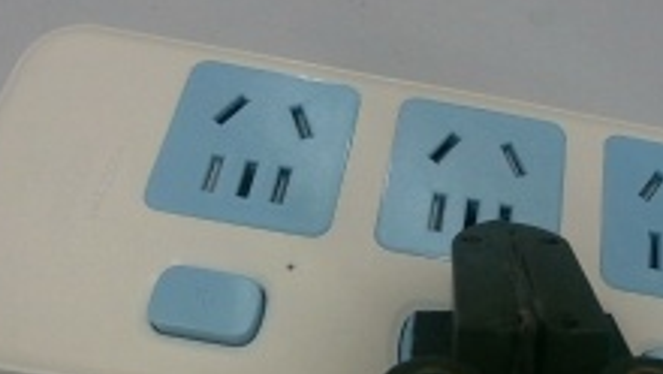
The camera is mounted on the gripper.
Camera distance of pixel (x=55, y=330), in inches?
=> approx. 4.5 inches
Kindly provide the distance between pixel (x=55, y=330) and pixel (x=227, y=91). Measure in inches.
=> approx. 2.1 inches
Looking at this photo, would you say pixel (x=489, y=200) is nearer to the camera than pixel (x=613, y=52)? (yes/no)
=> yes
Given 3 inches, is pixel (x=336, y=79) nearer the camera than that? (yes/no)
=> no
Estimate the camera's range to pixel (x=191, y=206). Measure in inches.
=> approx. 4.9 inches
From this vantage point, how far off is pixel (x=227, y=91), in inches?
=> approx. 5.3 inches
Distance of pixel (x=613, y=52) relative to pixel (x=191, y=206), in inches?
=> approx. 4.8 inches
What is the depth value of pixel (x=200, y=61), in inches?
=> approx. 5.5 inches
